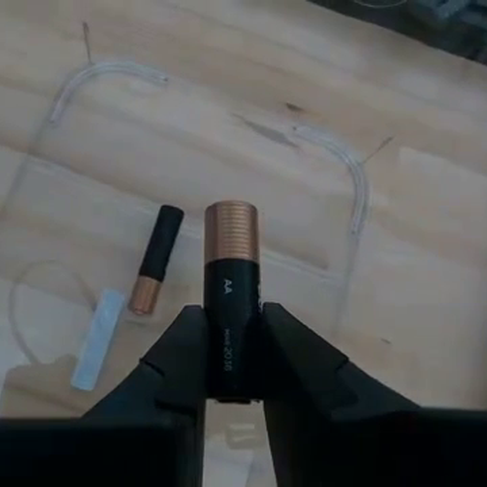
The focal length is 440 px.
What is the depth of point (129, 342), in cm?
17.2
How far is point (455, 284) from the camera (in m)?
0.194
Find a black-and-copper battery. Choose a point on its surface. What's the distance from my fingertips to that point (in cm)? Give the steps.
Where the fingertips would meet: at (224, 321), depth ≈ 10.9 cm
Black-and-copper battery: at (171, 215), depth ≈ 17.6 cm
Forward = object depth - fingertip depth = 17.6 - 10.9 = 6.7 cm
Right of the fingertips ≈ -1.5 cm
Down from the fingertips ≈ -3.0 cm
Straight-line distance = sqrt(forward^2 + right^2 + down^2) = sqrt(6.7^2 + (-1.5)^2 + (-3.0)^2) = 7.5 cm
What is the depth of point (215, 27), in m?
0.209
